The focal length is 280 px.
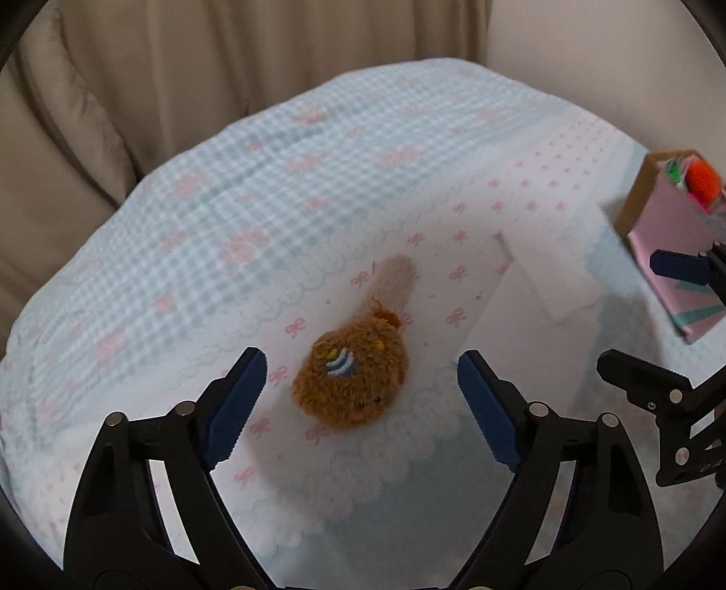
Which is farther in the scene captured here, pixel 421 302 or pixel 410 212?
pixel 410 212

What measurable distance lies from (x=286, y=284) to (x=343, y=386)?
0.374ft

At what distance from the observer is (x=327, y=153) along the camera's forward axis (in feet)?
1.111

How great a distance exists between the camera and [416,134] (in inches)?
13.57

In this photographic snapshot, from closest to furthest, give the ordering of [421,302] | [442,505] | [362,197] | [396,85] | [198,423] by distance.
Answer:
1. [198,423]
2. [442,505]
3. [421,302]
4. [362,197]
5. [396,85]

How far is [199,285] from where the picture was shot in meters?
0.237

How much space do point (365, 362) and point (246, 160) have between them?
323 mm

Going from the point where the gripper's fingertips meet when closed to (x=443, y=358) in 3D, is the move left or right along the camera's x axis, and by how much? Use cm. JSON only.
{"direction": "right", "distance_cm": 5.4}

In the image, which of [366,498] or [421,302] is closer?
[366,498]

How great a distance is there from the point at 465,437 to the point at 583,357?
11.0 cm

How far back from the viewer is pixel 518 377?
0.160m

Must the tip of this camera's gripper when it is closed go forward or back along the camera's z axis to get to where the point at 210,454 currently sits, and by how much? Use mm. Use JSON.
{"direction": "back", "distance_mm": 72}

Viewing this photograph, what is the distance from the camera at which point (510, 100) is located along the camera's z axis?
1.380ft

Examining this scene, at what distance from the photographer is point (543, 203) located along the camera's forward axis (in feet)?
0.819

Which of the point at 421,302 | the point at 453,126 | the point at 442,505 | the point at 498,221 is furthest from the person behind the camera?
the point at 453,126

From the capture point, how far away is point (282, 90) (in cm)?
47.6

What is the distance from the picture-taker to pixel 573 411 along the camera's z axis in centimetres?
13.8

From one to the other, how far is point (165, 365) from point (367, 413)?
0.594ft

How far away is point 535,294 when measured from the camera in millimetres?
193

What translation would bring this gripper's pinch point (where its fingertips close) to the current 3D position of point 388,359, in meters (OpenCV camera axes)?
(0.014, 0.009, 0.018)

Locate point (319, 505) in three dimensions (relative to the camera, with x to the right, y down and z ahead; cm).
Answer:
(-2.7, 13.9, 13.0)

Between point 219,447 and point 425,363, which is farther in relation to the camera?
point 425,363

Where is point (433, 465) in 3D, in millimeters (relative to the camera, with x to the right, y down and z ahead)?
(42, 112, 139)

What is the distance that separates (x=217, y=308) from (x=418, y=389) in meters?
0.177

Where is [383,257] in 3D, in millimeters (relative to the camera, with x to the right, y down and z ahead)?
(16, -19, 233)

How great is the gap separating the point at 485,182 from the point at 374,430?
0.876ft

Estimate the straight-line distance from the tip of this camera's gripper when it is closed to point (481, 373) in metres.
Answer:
0.059
